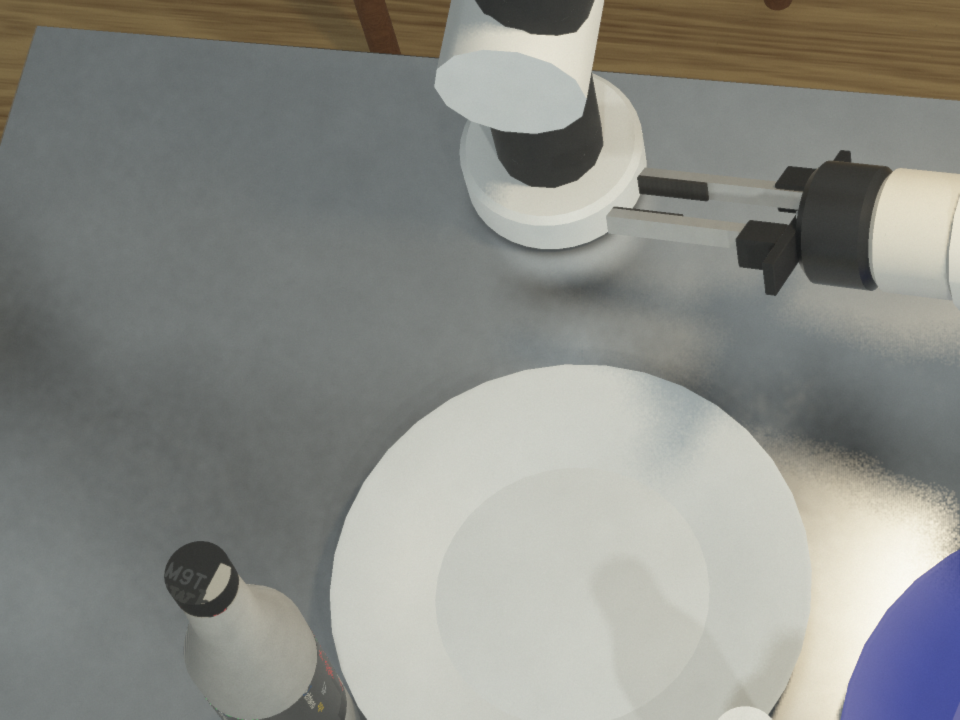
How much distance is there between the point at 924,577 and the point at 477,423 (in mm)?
253

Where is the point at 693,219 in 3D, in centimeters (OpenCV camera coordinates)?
(10.7, -7.0, 121.8)

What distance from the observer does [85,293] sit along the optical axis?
4.632 feet

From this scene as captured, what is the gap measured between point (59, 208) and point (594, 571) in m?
0.400

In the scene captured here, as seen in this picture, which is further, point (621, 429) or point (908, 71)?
point (908, 71)

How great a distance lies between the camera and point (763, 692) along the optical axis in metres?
1.228

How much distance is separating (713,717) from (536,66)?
13.40 inches

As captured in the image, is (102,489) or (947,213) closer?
(947,213)

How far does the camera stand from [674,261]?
136.6cm

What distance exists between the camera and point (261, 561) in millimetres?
1321

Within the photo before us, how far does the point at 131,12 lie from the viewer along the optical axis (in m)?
2.460

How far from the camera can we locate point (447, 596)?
4.240 ft

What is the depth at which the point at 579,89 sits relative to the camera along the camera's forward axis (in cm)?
123.4

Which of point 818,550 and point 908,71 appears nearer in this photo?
point 818,550

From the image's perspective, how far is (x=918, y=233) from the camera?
115.2 cm

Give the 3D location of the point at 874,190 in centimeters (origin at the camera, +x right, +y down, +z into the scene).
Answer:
(19.0, -8.2, 117.1)

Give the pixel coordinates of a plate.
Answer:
[571,558]

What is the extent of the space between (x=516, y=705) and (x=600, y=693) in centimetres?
4.4
